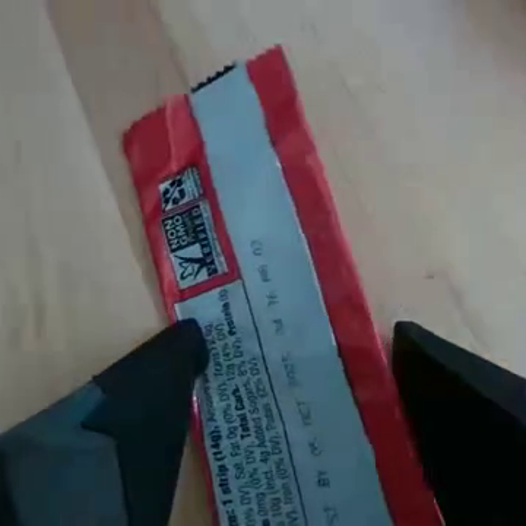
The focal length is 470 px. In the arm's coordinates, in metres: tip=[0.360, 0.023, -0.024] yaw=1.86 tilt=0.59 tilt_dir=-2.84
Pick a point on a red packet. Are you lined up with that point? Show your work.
Red packet: at (259, 278)
Spot straight below the gripper: (304, 345)
Error right in the image ≈ -0.010 m
Error up in the image ≈ 0.013 m
Image right, in the arm's axes = (cos(yaw), sin(yaw)) = (cos(1.86), sin(1.86)) = (-0.285, 0.958)
Image up, in the arm's axes = (-sin(yaw), cos(yaw)) = (-0.958, -0.285)
Move = error right × image right + error up × image up = -0.010 × (-0.285, 0.958) + 0.013 × (-0.958, -0.285) = (-0.010, -0.013) m
Goal = tip + move = (0.360, 0.023) + (-0.010, -0.013) = (0.350, 0.010) m
Length of the move = √((-0.010)² + (-0.013)²) = 0.016 m
Lined up (within 0.02 m)? 0.016 < 0.02, so yes
